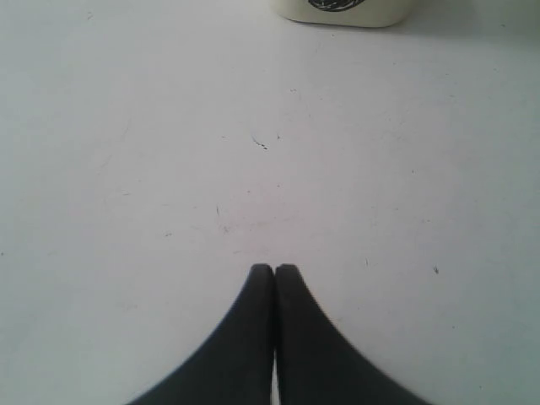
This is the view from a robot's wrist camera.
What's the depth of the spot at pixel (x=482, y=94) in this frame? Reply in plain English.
The distance from the camera to the spot at pixel (x=482, y=94) is 36.8 cm.
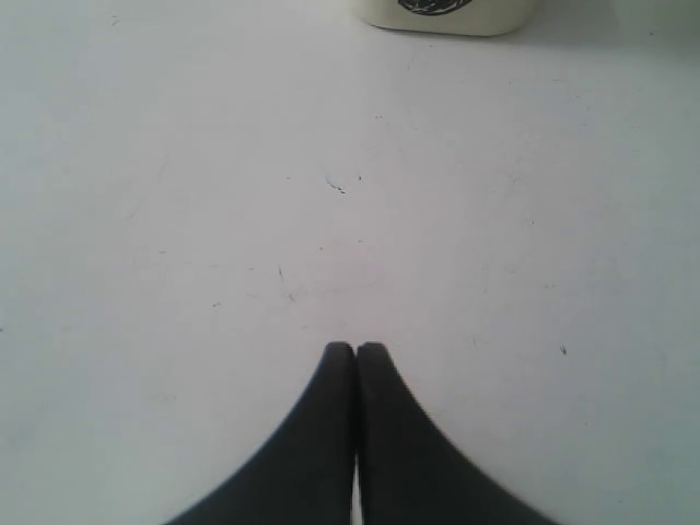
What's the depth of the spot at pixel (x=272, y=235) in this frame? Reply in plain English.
The distance from the camera to the spot at pixel (x=272, y=235) is 28.8 cm.
